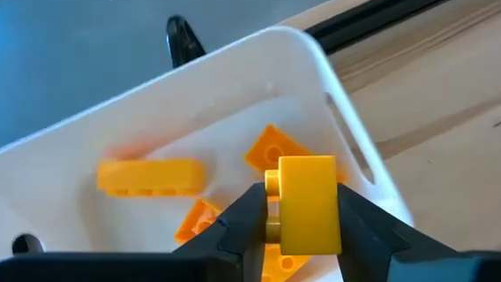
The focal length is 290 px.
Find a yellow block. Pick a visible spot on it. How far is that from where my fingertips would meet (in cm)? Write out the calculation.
Where the fingertips would meet: pixel (301, 198), depth ~ 11.0 cm
Yellow block: pixel (305, 203), depth ~ 9.0 cm
Forward = object depth - fingertip depth = 9.0 - 11.0 = -2.0 cm
Right of the fingertips ~ 0.0 cm
Down from the fingertips ~ -0.2 cm
Total distance = sqrt(forward**2 + right**2 + down**2) = sqrt((-2.0)**2 + 0.0**2 + (-0.2)**2) = 2.0 cm
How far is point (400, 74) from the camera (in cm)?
22.7
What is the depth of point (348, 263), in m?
0.089
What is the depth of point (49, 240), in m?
0.176
